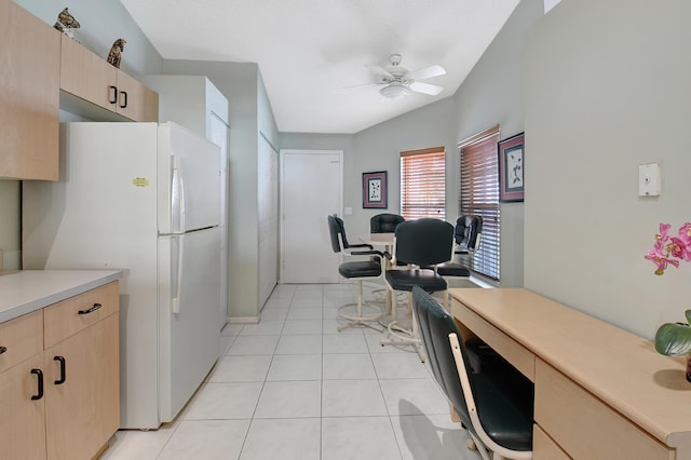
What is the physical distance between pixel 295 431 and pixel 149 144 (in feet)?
5.53

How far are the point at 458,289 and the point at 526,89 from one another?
1157 millimetres

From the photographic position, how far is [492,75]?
10.9 feet

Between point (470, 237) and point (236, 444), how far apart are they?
2.76 m

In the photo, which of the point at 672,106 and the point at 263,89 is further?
the point at 263,89

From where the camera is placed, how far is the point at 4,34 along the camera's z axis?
4.22 ft

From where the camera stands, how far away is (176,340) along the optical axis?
70.7 inches

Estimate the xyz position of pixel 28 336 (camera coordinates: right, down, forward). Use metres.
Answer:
(-1.06, 0.36, 1.11)

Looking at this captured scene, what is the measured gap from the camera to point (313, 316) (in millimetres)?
3684

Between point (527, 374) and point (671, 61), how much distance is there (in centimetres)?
109

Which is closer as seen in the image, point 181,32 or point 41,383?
point 41,383

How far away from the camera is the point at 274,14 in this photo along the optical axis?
2.63 metres

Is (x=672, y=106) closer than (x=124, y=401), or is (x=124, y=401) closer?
(x=672, y=106)

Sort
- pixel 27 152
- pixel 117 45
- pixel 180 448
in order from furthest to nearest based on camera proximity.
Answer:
1. pixel 117 45
2. pixel 180 448
3. pixel 27 152

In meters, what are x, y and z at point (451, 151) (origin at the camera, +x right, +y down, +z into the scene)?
(1.41, -1.04, 4.39)

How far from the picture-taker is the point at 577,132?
1.45 metres

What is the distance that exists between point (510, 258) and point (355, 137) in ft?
10.3

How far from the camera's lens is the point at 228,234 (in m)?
3.35

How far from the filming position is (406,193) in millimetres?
4867

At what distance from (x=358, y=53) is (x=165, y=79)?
5.69ft

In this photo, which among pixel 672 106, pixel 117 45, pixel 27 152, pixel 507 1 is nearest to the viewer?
pixel 672 106

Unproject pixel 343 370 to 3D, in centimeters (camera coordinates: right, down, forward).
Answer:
(-1, 104, 245)

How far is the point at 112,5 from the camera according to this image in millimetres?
2373
